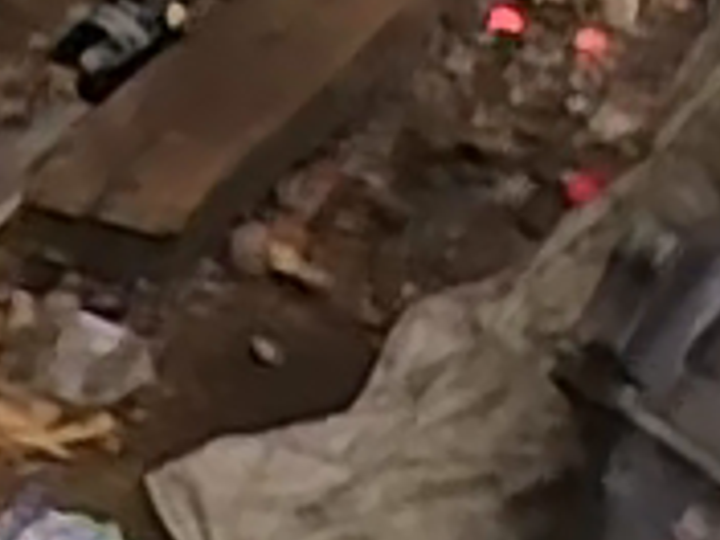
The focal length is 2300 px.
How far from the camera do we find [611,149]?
1854mm

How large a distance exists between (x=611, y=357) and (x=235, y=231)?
0.91 m

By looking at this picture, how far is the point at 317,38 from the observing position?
175.6 cm

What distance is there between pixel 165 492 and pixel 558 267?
225 mm

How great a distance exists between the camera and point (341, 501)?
3.298 feet

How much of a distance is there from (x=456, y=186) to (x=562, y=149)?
100 millimetres

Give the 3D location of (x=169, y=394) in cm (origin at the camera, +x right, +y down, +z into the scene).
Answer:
(-13.8, 9.0, 166.3)

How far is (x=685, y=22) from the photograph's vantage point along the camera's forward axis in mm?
1920

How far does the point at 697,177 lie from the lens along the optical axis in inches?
43.82

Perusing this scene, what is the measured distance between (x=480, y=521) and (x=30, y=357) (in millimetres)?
746

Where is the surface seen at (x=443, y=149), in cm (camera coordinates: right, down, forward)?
(6.5, -9.4, 182.2)

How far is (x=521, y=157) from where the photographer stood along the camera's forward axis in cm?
184.7

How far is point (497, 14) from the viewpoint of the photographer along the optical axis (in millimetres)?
1873

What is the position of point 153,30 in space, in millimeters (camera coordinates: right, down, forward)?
(-159, -184, 1770)

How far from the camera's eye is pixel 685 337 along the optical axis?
84.9cm

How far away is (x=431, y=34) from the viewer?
1.82 metres

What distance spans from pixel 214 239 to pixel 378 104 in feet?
0.58
